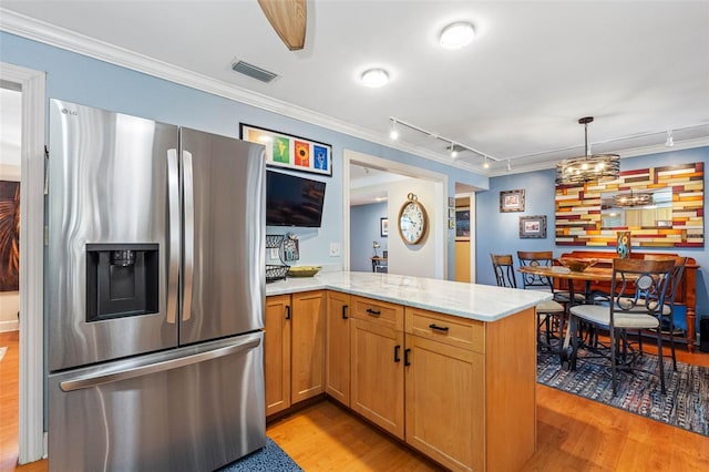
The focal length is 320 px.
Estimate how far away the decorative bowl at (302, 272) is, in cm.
275.5
